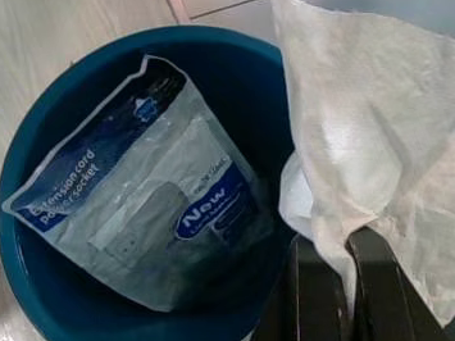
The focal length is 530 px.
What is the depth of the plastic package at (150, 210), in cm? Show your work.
Real size ≈ 18.0 cm
Opposite edges: (94, 274), (224, 129)
Size in pixels = √((224 - 94)² + (274 - 129)²) = 195 px
Distance from the camera = focal length × real size / size in pixels = 530 × 18.0 / 195 = 48.9 cm
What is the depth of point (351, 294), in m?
0.083
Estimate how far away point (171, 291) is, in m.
0.593
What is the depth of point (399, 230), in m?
0.118
